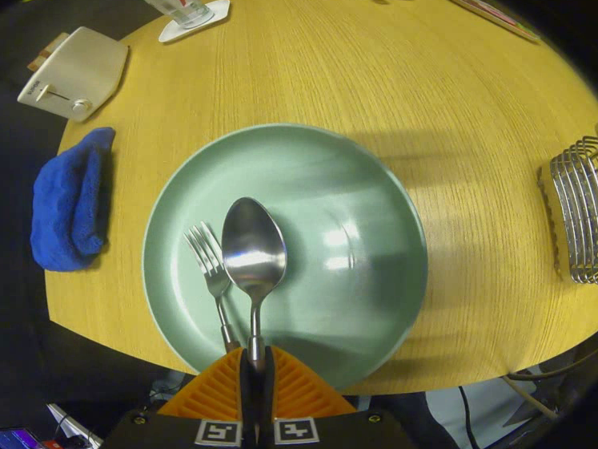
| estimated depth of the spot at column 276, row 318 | 16.8 cm |
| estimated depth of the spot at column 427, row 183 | 17.0 cm |
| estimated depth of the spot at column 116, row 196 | 24.2 cm |
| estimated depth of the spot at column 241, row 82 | 22.7 cm |
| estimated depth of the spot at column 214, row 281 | 17.8 cm |
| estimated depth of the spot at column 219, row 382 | 9.0 cm |
